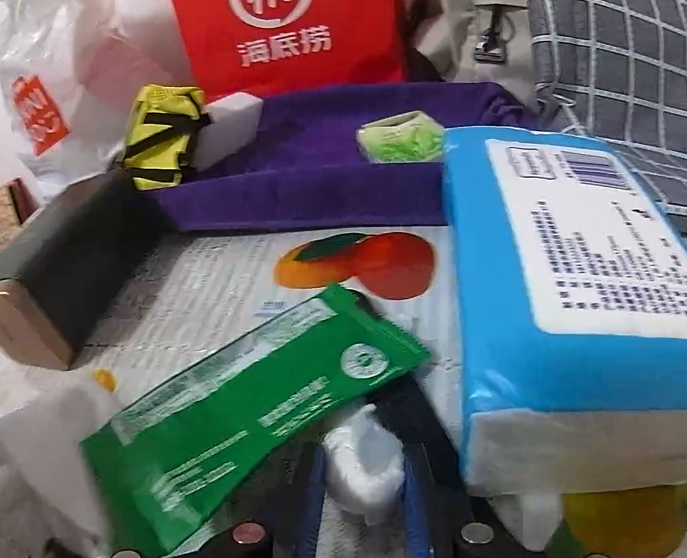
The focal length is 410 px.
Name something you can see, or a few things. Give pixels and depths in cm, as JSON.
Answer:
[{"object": "green packet", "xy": [249, 425], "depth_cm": 12.5}, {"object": "white glove", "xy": [45, 432], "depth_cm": 10.8}]

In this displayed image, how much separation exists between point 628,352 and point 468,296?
0.141 ft

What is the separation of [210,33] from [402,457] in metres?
0.44

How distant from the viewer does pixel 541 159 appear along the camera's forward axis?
0.15 meters

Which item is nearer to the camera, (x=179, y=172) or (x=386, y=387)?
(x=386, y=387)

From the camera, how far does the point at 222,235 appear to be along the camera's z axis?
10.09 inches

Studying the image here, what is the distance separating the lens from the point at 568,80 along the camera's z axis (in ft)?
0.87

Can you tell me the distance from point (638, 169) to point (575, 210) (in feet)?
0.53

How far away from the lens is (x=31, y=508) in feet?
0.34

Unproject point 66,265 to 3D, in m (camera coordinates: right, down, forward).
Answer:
(-0.154, -0.015, 0.189)

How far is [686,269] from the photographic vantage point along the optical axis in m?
0.09

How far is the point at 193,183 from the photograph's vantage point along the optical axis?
241 mm

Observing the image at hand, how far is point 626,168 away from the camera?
144 mm

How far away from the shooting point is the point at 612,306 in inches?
3.41

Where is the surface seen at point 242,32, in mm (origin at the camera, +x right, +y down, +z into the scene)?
(-105, -262, 359)

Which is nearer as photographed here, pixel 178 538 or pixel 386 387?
pixel 178 538

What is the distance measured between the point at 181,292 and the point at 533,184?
0.19 metres

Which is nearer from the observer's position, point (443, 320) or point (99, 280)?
point (443, 320)
